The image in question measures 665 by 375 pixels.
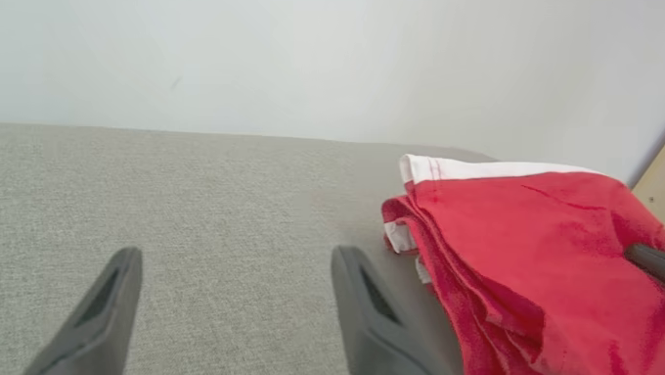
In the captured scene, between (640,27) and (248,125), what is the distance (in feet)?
2.77

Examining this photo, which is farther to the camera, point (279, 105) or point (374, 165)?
point (279, 105)

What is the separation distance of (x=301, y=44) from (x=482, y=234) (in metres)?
0.44

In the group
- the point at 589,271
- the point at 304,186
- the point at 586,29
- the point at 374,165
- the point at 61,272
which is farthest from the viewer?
the point at 586,29

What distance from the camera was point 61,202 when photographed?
0.803 feet

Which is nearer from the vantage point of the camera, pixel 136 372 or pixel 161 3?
pixel 136 372

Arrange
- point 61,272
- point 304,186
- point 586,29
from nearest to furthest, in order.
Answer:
point 61,272 → point 304,186 → point 586,29

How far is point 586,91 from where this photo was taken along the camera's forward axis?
3.489 feet

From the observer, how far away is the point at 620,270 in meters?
0.29

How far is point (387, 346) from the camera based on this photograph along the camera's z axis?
79mm

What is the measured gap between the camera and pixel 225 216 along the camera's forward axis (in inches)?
11.52

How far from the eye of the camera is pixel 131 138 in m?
0.36

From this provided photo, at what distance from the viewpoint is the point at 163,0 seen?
50.7cm

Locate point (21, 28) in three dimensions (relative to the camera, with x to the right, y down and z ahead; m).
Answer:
(-0.307, -0.161, 0.431)

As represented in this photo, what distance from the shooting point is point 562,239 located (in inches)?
11.40

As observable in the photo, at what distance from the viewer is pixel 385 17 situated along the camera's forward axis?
697 mm

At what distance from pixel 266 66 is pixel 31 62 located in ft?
0.92

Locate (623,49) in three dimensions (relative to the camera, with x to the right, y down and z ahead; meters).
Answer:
(0.556, -0.267, 1.065)

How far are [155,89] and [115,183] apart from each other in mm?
297

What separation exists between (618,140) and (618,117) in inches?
3.20

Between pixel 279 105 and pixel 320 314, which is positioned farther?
pixel 279 105

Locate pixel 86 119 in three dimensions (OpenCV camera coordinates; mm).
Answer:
(-281, -80, 513)
